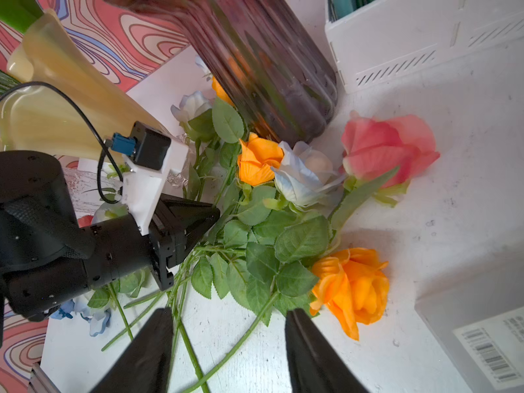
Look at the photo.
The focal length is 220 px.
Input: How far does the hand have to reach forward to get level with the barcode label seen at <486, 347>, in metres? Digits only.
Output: 0.024
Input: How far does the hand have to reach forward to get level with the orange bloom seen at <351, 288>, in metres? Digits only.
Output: 0.058
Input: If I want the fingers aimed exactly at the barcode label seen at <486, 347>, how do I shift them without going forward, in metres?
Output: 0.161 to the right, then 0.055 down
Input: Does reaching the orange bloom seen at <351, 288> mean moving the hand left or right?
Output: right
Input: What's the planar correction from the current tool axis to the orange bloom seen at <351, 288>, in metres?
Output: 0.089 to the right, then 0.046 down
